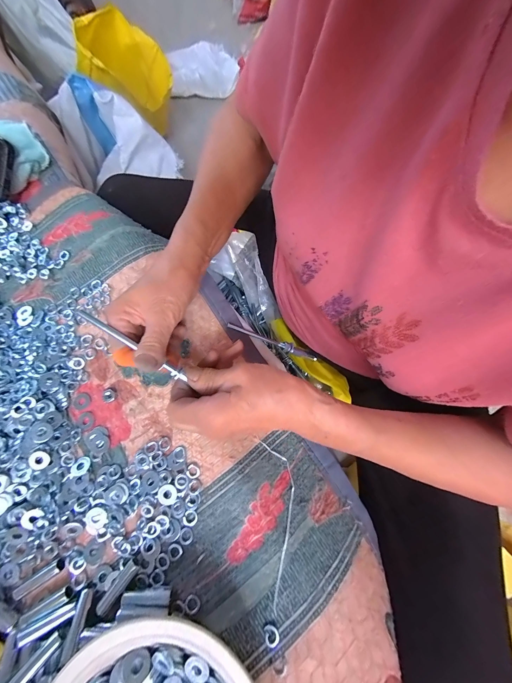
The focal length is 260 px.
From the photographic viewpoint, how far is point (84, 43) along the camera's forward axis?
72.2 centimetres

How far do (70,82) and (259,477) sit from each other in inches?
34.66

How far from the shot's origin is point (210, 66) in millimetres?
1200

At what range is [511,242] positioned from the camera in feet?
0.449

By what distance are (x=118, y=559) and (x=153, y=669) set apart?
8.3 cm

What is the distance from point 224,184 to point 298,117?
0.353ft

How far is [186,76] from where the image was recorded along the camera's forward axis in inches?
47.20

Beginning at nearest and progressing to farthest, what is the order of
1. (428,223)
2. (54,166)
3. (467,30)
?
(467,30) < (428,223) < (54,166)

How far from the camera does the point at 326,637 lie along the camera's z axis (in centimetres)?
21.8

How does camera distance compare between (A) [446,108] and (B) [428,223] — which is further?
(B) [428,223]

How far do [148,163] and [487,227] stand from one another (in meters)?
0.801

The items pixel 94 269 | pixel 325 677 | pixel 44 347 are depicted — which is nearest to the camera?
pixel 325 677

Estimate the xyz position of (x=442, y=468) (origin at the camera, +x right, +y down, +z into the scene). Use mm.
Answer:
(153, 105, 213)

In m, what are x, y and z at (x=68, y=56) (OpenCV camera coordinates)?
(-0.633, -0.962, 0.873)

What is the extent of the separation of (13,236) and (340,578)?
0.545 m

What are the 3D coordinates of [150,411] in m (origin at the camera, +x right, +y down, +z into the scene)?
(-0.116, 0.077, 0.284)

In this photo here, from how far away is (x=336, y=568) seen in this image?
0.241m

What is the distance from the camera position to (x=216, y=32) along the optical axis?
1.545 m

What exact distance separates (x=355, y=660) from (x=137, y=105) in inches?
51.07

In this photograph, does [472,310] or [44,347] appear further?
[44,347]

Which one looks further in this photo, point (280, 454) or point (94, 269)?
point (94, 269)

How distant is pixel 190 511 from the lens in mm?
252

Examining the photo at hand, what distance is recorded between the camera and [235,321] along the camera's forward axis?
0.338 meters
